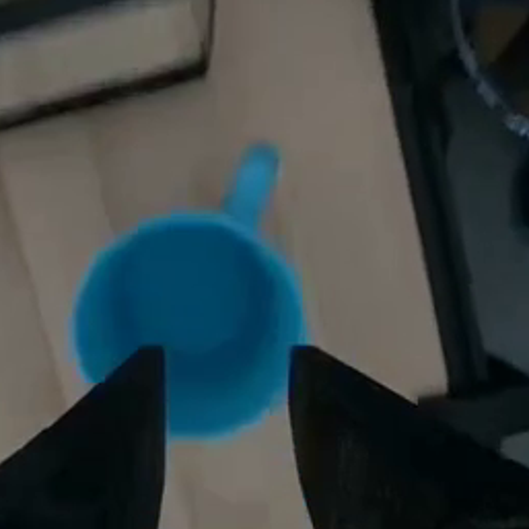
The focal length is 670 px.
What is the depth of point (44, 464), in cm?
6.6
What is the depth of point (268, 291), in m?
0.267
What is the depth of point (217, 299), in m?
0.287
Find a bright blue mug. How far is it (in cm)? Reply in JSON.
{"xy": [188, 320], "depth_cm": 29.0}
